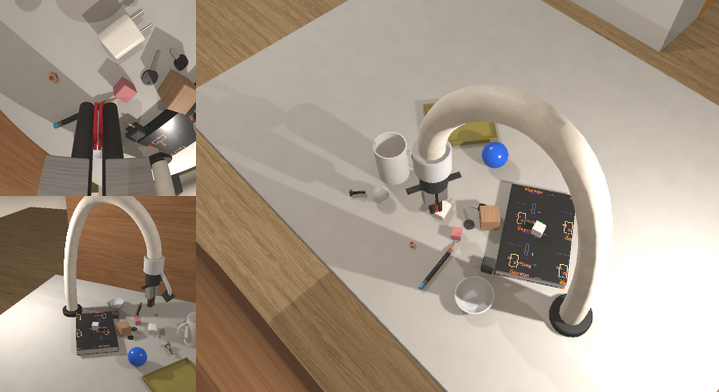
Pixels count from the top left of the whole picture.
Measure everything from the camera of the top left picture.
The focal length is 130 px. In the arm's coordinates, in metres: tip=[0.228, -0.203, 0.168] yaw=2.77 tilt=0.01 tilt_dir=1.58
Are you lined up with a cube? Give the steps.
Cube: at (178, 92)
Where the gripper would land: (99, 63)
Offset right in the image ≈ 0.103 m
Offset up in the image ≈ -0.014 m
Image right, in the arm's axes = (cos(yaw), sin(yaw)) = (cos(2.77), sin(2.77)) = (-0.932, 0.363)
Image up, in the arm's axes = (-sin(yaw), cos(yaw)) = (-0.363, -0.932)
Move = offset right · image right + offset up · image up = 0.103 · (-0.932, 0.363) + (-0.014) · (-0.363, -0.932) = (-0.091, 0.050) m
Goal = tip + move = (0.228, -0.203) + (-0.091, 0.050) = (0.137, -0.153) m
Distance to move = √((-0.091)² + 0.050²) = 0.104 m
Lined up (within 0.02 m)? 0.104 ≥ 0.02, so no
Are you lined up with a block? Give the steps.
Block: at (124, 90)
Where the gripper would land: (99, 63)
Offset right in the image ≈ 0.035 m
Offset up in the image ≈ -0.027 m
Image right, in the arm's axes = (cos(yaw), sin(yaw)) = (cos(2.77), sin(2.77)) = (-0.932, 0.363)
Image up, in the arm's axes = (-sin(yaw), cos(yaw)) = (-0.363, -0.932)
Move = offset right · image right + offset up · image up = 0.035 · (-0.932, 0.363) + (-0.027) · (-0.363, -0.932) = (-0.023, 0.038) m
Goal = tip + move = (0.228, -0.203) + (-0.023, 0.038) = (0.205, -0.165) m
Distance to move = √((-0.023)² + 0.038²) = 0.044 m
Lined up (within 0.02 m)? 0.044 ≥ 0.02, so no
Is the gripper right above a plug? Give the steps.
Plug: at (123, 35)
Where the gripper would land: (99, 63)
Offset right in the image ≈ 0.026 m
Offset up in the image ≈ 0.044 m
Image right, in the arm's axes = (cos(yaw), sin(yaw)) = (cos(2.77), sin(2.77)) = (-0.932, 0.363)
Image up, in the arm's axes = (-sin(yaw), cos(yaw)) = (-0.363, -0.932)
Move = offset right · image right + offset up · image up = 0.026 · (-0.932, 0.363) + 0.044 · (-0.363, -0.932) = (-0.040, -0.032) m
Goal = tip + move = (0.228, -0.203) + (-0.040, -0.032) = (0.188, -0.235) m
Distance to move = √((-0.040)² + (-0.032)²) = 0.051 m
Lined up (within 0.02 m)? 0.051 ≥ 0.02, so no
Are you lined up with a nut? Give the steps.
Nut: at (51, 78)
Where the gripper would land: (99, 63)
Offset right in the image ≈ -0.069 m
Offset up in the image ≈ -0.021 m
Image right, in the arm's axes = (cos(yaw), sin(yaw)) = (cos(2.77), sin(2.77)) = (-0.932, 0.363)
Image up, in the arm's axes = (-sin(yaw), cos(yaw)) = (-0.363, -0.932)
Move = offset right · image right + offset up · image up = -0.069 · (-0.932, 0.363) + (-0.021) · (-0.363, -0.932) = (0.072, -0.005) m
Goal = tip + move = (0.228, -0.203) + (0.072, -0.005) = (0.300, -0.208) m
Distance to move = √(0.072² + (-0.005)²) = 0.072 m
Lined up (within 0.02 m)? 0.072 ≥ 0.02, so no
